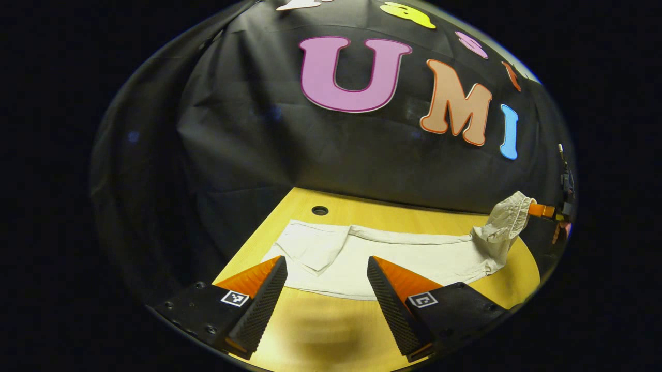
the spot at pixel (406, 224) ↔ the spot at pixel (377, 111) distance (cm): 40.6
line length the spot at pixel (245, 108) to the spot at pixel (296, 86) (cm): 18.1
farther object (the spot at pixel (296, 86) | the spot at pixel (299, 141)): spot at pixel (299, 141)
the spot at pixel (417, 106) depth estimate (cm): 37.8
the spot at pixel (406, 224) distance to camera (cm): 48.9
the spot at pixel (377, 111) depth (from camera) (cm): 41.3
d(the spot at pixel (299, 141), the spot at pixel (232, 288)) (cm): 49.7
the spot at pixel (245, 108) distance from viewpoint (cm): 42.1
